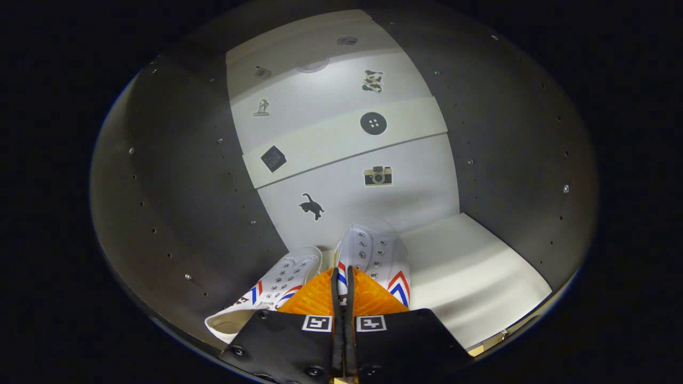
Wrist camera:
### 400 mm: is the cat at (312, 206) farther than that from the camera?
no

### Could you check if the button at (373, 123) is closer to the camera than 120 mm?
no

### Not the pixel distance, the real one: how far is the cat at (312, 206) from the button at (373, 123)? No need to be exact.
173 mm

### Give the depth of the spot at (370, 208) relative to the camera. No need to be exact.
270 mm

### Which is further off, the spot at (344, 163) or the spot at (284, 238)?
the spot at (284, 238)

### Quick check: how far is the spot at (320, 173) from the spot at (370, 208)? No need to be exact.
98 mm

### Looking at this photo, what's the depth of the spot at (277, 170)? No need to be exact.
258 mm

